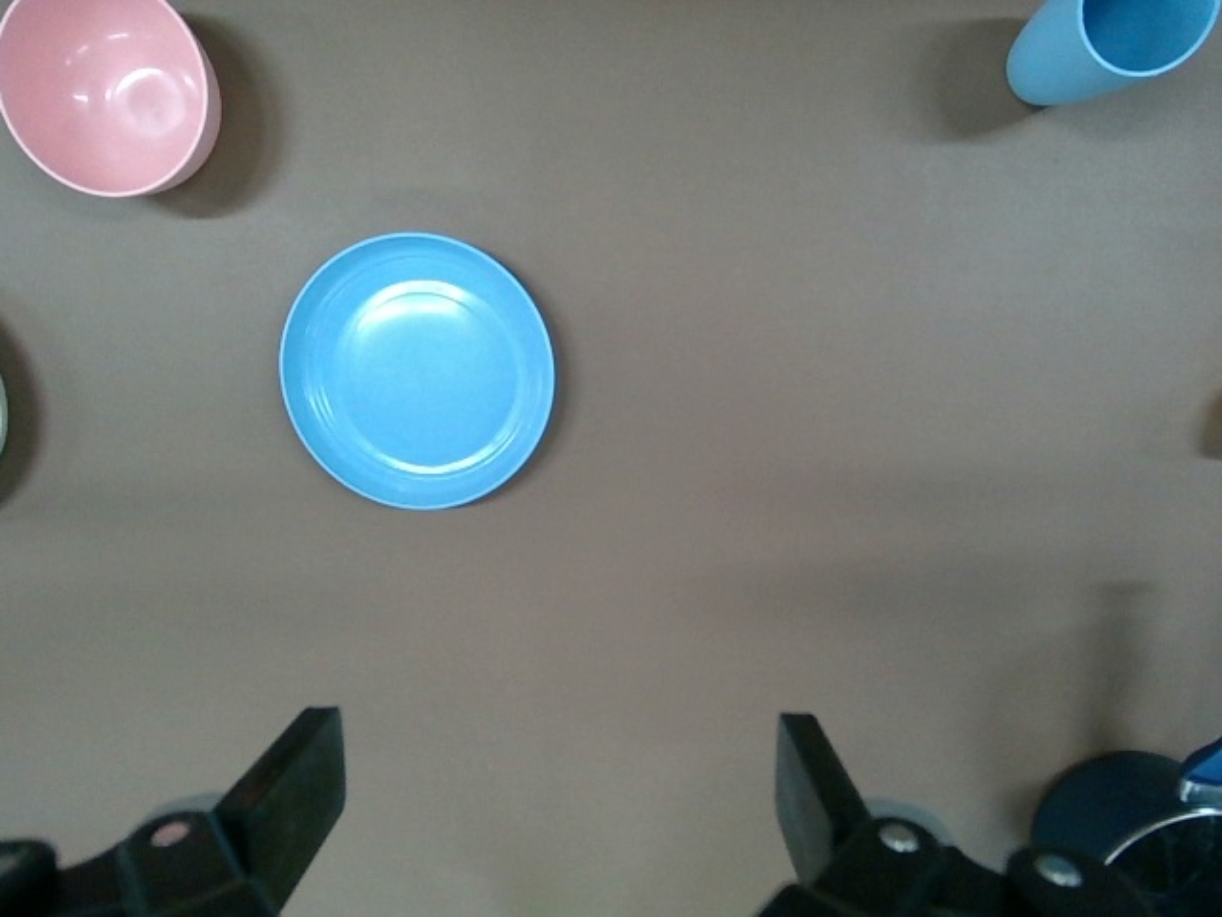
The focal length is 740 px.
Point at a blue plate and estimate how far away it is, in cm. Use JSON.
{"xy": [417, 369], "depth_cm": 55.0}
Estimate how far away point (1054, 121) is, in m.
0.517
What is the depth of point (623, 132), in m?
0.522
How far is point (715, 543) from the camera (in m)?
0.576
